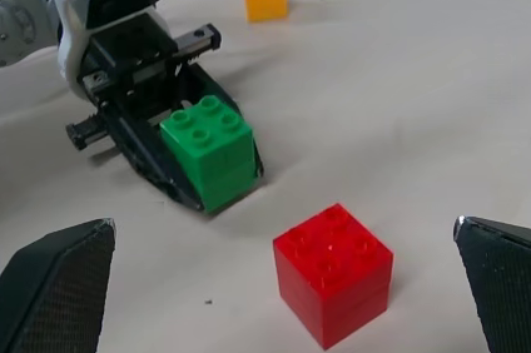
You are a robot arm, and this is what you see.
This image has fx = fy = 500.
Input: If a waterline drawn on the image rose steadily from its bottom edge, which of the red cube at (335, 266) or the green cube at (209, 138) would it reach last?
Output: the green cube
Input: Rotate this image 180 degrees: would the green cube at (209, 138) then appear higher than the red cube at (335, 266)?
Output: no
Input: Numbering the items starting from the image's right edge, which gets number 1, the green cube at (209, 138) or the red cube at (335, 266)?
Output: the red cube
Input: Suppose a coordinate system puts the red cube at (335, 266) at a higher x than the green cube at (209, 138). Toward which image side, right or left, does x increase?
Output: right
